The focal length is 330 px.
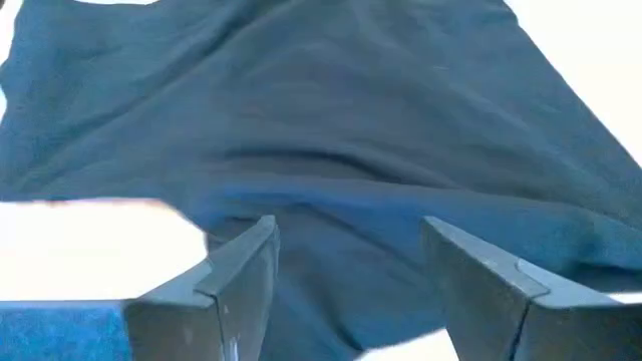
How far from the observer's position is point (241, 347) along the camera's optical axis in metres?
0.069

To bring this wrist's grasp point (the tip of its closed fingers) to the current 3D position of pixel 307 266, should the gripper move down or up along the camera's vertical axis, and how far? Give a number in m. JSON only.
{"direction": "down", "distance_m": 0.029}

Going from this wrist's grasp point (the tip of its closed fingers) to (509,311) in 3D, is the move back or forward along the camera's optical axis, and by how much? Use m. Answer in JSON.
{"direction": "back", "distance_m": 0.045}

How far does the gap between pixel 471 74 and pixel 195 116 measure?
23.2 cm

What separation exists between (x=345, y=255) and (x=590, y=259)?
14.6cm

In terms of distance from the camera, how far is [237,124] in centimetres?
23.1

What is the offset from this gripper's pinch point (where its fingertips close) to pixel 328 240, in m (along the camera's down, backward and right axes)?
(0.016, -0.082, -0.005)

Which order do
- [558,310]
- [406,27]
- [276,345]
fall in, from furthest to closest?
1. [406,27]
2. [276,345]
3. [558,310]

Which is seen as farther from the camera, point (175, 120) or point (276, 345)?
point (175, 120)

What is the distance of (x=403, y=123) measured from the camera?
0.805ft

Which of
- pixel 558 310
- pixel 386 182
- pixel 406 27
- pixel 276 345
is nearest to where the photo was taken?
pixel 558 310

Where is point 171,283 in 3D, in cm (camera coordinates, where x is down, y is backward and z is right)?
(2.0, -6.3, -2.9)

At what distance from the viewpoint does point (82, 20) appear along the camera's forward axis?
285 mm

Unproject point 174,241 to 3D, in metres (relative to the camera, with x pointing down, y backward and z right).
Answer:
(0.034, -0.186, -0.084)

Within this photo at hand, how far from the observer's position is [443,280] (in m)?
0.090

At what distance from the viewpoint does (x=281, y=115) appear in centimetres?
24.2

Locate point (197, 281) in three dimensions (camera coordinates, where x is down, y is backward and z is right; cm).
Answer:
(2.0, -6.3, -2.4)

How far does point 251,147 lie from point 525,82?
240mm

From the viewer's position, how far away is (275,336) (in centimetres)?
16.4

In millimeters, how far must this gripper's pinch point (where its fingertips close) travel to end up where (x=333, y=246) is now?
83

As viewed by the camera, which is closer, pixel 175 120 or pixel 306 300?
pixel 306 300

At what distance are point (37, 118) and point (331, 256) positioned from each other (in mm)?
229

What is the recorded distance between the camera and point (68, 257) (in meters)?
0.177

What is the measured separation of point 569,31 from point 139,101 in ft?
1.341

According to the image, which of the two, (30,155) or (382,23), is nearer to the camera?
(30,155)

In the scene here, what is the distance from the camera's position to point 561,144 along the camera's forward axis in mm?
243

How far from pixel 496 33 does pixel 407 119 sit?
0.499 ft
